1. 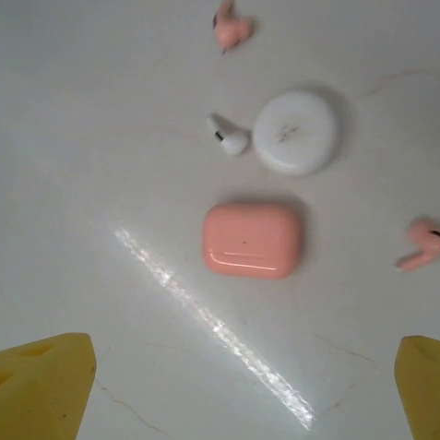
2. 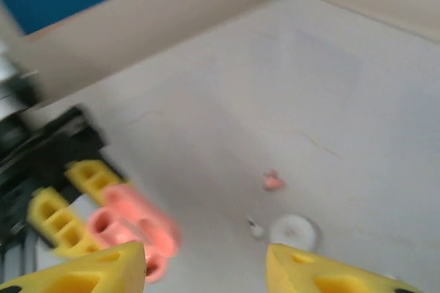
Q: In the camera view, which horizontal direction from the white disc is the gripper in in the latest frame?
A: left
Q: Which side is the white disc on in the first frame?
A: right
